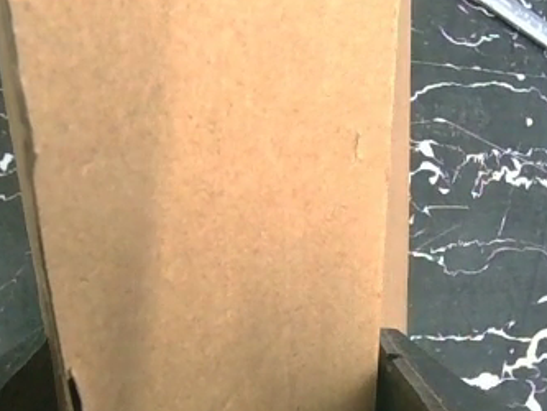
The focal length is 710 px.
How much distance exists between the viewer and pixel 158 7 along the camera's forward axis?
0.304 ft

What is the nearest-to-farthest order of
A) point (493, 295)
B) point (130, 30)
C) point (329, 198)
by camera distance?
point (130, 30)
point (329, 198)
point (493, 295)

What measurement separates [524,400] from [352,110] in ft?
1.053

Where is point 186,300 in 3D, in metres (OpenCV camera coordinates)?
(-0.013, 0.014, 0.103)

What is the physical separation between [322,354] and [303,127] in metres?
0.038

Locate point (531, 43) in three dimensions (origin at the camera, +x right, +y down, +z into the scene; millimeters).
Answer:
(152, -95, 432)

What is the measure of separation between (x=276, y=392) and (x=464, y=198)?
300 mm

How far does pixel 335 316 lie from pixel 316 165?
2.6 cm

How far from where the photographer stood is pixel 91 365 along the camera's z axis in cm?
9.9

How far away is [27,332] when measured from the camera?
29.8 cm

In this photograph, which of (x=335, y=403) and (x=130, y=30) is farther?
(x=335, y=403)

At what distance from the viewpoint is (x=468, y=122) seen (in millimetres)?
405

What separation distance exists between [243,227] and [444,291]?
0.953 ft

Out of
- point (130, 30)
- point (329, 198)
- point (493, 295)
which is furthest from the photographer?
point (493, 295)

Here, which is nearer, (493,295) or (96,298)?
(96,298)

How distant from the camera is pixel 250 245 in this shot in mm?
107

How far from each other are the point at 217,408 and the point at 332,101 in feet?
0.166

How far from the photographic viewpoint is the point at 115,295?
98mm

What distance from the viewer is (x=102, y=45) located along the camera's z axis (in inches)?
3.54

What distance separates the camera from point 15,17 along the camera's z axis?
0.276ft

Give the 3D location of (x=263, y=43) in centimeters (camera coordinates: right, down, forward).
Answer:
(-0.1, -2.2, 10.2)

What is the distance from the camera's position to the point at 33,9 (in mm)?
85
